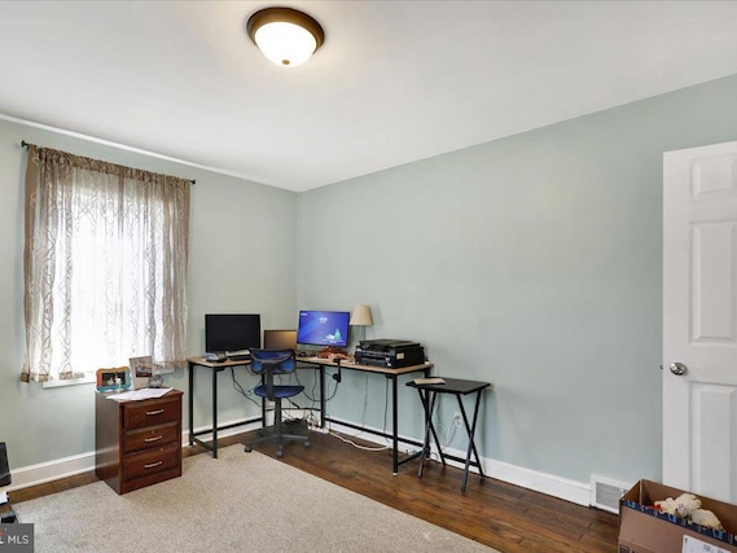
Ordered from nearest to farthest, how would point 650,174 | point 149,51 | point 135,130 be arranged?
point 149,51, point 650,174, point 135,130

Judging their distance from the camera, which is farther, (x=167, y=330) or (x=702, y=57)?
(x=167, y=330)

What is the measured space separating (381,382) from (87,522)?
2.39 meters

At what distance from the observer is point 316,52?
7.23 feet

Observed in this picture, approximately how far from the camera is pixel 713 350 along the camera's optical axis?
226cm

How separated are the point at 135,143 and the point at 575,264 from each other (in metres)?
3.45

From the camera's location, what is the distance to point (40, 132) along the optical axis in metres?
3.12

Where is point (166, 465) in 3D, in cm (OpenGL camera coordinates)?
(-147, -137, -314)

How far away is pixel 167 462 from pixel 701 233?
3.67 metres

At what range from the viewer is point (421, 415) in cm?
377

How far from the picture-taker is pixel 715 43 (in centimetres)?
216

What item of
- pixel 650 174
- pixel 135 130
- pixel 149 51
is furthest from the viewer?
pixel 135 130

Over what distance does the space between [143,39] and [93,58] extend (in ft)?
1.24

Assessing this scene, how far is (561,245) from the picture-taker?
305cm

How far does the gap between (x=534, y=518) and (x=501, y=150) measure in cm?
252

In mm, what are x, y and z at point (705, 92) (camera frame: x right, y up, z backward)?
(1918, 1048, -2533)

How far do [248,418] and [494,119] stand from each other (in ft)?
11.5

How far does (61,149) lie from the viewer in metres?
3.21

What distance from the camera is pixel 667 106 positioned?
2.65 meters

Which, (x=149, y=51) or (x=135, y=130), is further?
(x=135, y=130)

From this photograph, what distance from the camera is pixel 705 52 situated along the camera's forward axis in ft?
7.33

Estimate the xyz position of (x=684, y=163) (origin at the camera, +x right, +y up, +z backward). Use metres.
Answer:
(1.70, 0.60, -2.38)
